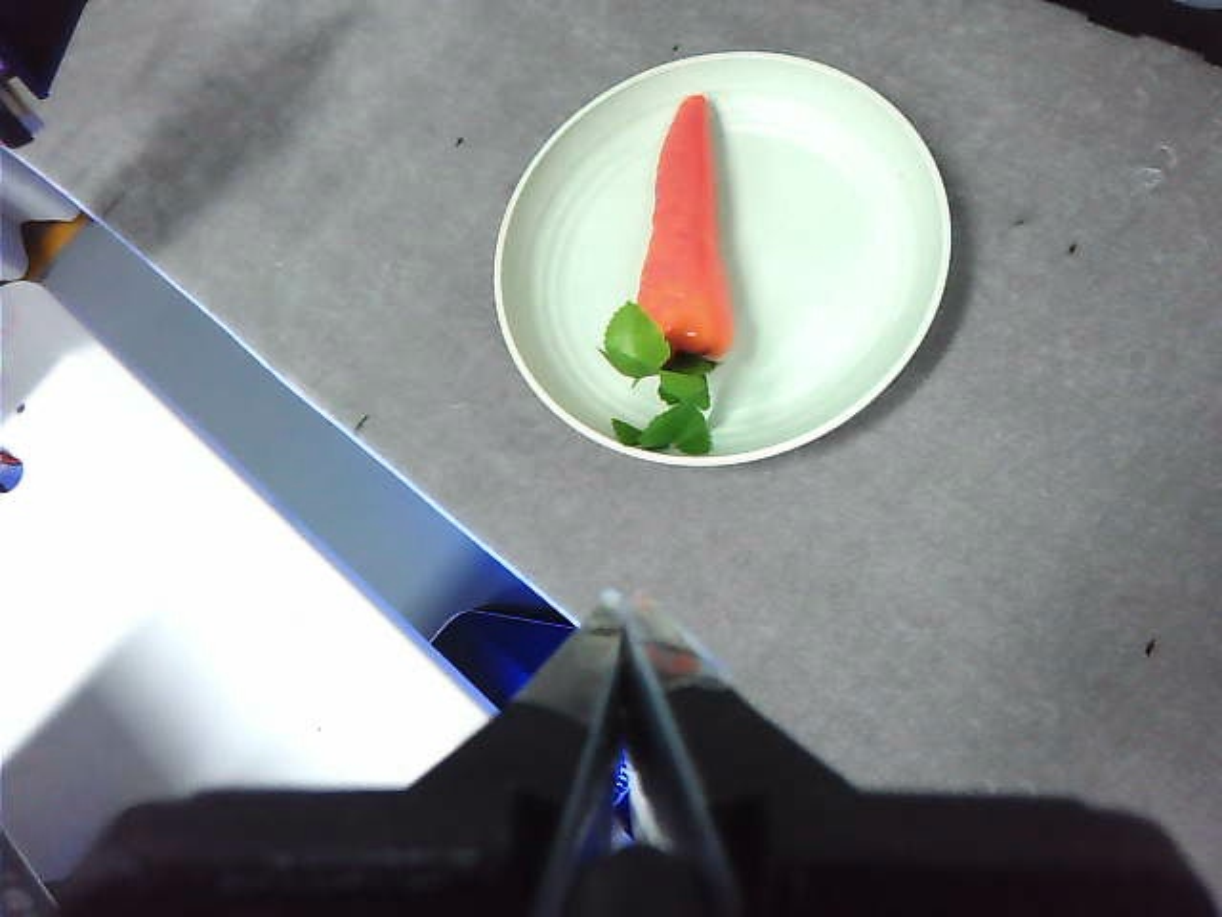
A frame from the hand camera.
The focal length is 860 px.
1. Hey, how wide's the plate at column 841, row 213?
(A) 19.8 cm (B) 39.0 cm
A
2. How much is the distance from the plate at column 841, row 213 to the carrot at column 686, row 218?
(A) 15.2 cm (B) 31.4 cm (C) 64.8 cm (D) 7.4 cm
D
